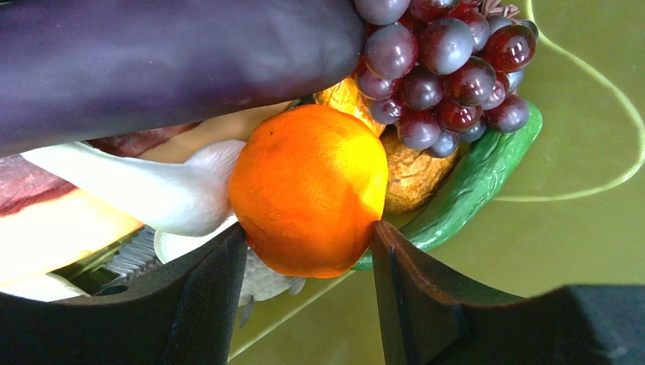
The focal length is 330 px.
Give a pixel on a long glossy purple toy vegetable, and its distance along the optical axis in inches.
(167, 53), 3.9 inches
Compute the depth of the round orange toy fruit in camera coordinates.
4.6 inches
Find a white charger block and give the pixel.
not in view
